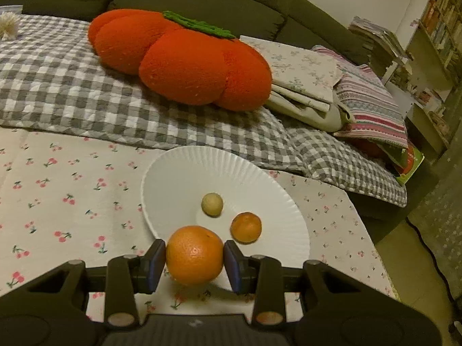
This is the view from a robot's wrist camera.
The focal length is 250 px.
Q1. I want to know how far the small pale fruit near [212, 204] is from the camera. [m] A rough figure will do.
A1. Roughly 0.30 metres from the viewpoint.

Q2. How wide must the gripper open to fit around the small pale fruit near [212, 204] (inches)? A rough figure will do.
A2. It measures about 1 inch.

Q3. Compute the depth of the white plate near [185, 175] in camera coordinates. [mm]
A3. The white plate near [185, 175] sits about 313 millimetres away.

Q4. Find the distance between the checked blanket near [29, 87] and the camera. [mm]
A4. The depth is 281 millimetres.

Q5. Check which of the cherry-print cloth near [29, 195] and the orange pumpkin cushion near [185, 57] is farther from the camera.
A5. I'd go with the orange pumpkin cushion.

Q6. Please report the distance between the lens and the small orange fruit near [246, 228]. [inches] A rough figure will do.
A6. 11 inches or so.

